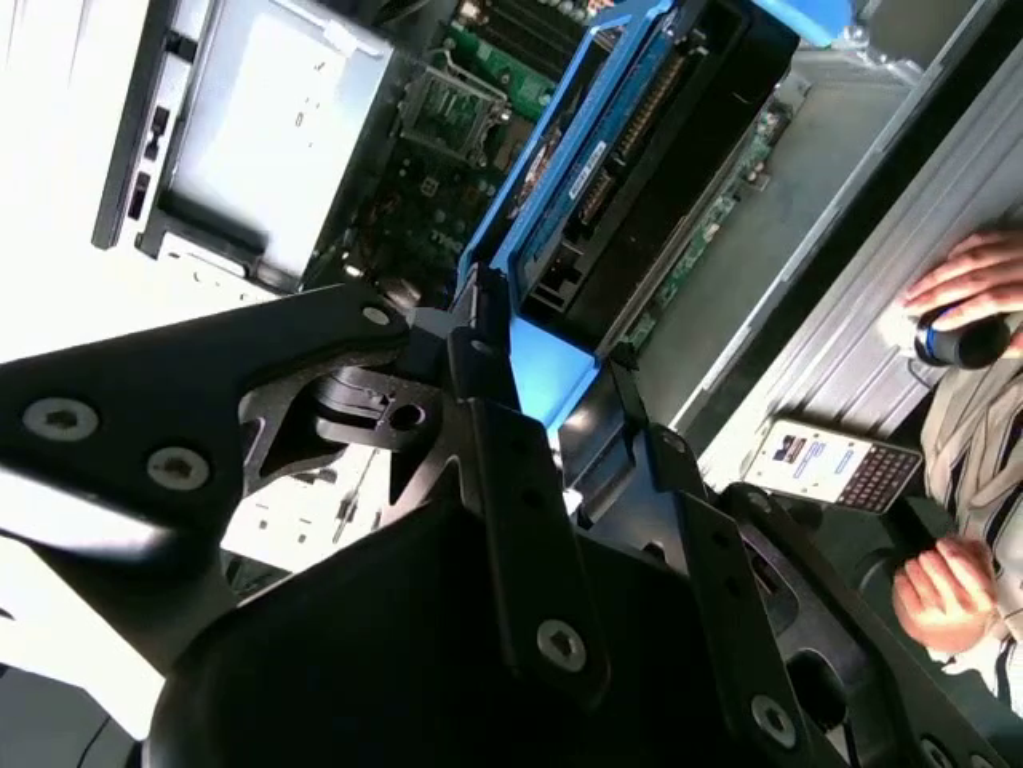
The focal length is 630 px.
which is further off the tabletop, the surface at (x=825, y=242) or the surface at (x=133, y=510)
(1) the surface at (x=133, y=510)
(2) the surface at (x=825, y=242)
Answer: (1)
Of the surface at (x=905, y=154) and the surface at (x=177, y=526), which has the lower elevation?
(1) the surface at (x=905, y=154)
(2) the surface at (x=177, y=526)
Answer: (1)
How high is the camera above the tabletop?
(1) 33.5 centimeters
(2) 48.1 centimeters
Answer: (1)
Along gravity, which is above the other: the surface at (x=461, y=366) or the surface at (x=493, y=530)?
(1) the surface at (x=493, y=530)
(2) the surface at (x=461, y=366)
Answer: (1)
